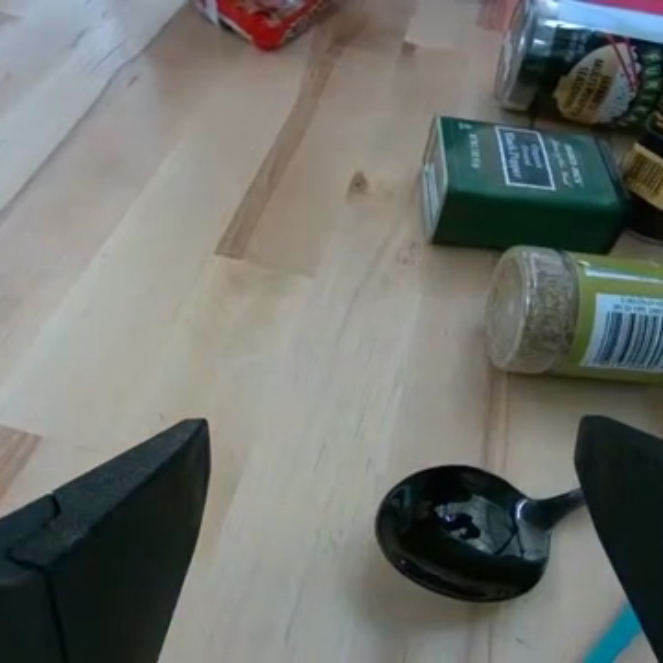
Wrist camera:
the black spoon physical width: 3.8 cm
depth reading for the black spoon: 15.7 cm
